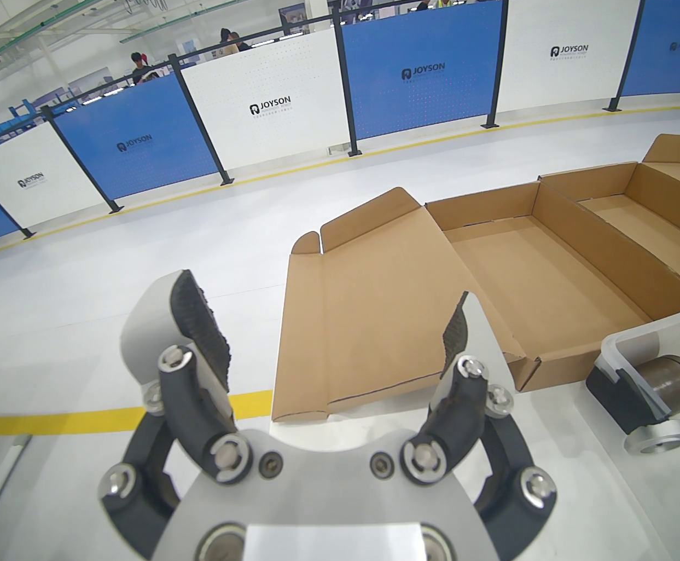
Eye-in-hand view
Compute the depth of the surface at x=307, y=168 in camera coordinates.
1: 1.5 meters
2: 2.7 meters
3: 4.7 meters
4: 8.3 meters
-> 2
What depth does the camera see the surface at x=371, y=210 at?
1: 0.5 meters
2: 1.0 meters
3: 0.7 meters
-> 1
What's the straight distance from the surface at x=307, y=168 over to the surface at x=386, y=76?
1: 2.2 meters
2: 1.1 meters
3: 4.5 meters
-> 2
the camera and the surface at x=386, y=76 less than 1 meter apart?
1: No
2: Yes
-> 1
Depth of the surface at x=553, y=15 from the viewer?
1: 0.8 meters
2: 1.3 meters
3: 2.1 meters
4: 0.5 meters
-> 3
